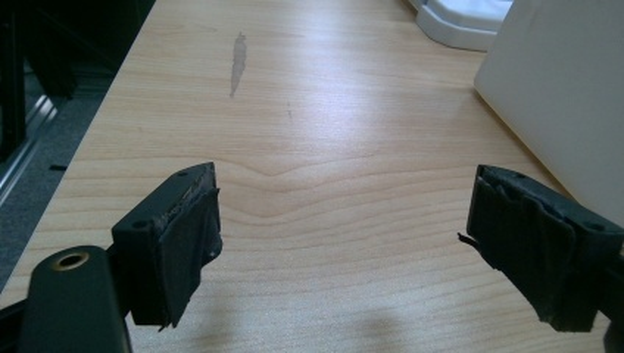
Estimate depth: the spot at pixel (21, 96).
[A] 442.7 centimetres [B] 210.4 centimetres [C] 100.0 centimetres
C
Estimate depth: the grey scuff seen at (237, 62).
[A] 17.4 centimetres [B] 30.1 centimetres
B
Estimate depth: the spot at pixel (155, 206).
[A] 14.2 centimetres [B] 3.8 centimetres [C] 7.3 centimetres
C
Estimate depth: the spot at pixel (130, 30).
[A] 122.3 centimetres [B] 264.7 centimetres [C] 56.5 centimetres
A
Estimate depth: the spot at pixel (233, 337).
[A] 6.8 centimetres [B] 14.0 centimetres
B
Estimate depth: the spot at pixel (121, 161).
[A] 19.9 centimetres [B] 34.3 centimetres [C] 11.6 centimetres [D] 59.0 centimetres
A
